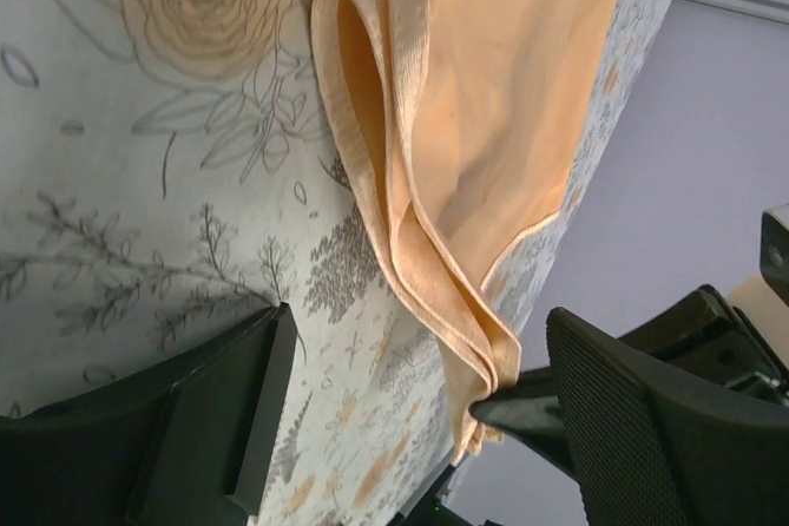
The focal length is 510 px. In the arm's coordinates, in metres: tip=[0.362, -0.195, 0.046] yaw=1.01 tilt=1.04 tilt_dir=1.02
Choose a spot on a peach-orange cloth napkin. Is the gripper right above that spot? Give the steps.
Peach-orange cloth napkin: at (460, 41)
Going straight down, the gripper lands at: (319, 264)
Error right in the picture ≈ 0.080 m
Error up in the picture ≈ 0.040 m
Picture right, in the arm's axes = (cos(yaw), sin(yaw)) = (cos(1.01), sin(1.01)) = (0.532, 0.847)
Picture up, in the arm's axes = (-sin(yaw), cos(yaw)) = (-0.847, 0.532)
Move = error right × picture right + error up × picture up = 0.080 × (0.532, 0.847) + 0.040 × (-0.847, 0.532) = (0.009, 0.089) m
New position = tip + move = (0.362, -0.195) + (0.009, 0.089) = (0.371, -0.106) m
Length of the move = √(0.009² + 0.089²) = 0.089 m
Lined up (within 0.02 m)? 0.089 ≥ 0.02, so no
